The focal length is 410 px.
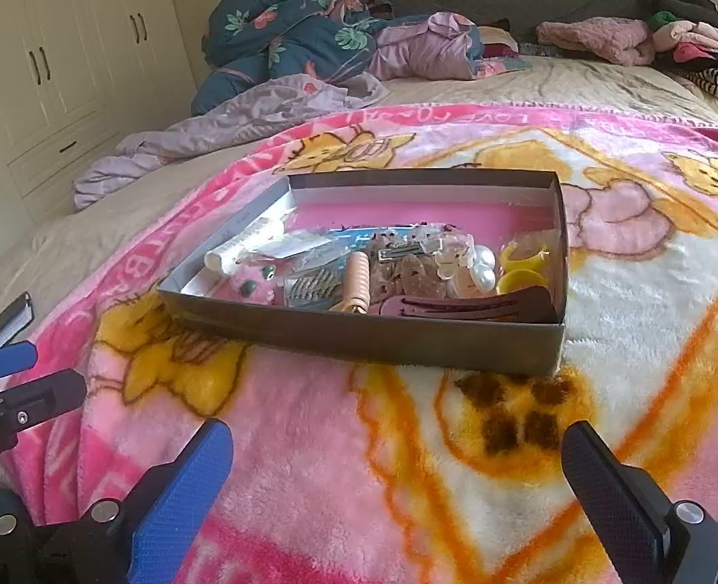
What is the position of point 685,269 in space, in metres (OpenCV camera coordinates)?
(0.260, -0.022, 0.255)

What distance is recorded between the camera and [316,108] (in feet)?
2.99

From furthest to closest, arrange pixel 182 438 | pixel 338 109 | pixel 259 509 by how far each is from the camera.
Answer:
pixel 338 109, pixel 182 438, pixel 259 509

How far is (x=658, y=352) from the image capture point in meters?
0.20

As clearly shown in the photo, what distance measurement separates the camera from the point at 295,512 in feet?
0.63

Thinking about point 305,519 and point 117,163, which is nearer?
point 305,519

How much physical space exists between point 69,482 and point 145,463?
0.274ft

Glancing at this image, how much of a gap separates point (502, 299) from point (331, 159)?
432 mm

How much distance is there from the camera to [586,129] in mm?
549

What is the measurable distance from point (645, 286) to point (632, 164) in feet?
0.91

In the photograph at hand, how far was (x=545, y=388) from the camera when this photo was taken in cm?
21.1

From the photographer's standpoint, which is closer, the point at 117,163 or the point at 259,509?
the point at 259,509

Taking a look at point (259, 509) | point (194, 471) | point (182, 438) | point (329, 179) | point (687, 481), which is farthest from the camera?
point (329, 179)

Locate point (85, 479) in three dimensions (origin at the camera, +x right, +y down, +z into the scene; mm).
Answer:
(-198, 128, 223)

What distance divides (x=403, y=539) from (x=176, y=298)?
239mm

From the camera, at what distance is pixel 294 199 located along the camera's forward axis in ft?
1.58

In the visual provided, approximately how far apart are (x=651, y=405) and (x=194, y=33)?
126.34 inches

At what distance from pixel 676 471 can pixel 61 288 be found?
2.458 feet

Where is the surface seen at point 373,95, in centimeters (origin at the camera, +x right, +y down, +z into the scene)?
(3.0, -52.6, 101.6)

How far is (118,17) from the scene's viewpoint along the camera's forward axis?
72.52 inches

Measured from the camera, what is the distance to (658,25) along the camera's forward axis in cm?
105.8

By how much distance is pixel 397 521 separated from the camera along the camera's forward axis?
0.18 meters

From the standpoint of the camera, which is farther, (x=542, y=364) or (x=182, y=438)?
(x=182, y=438)
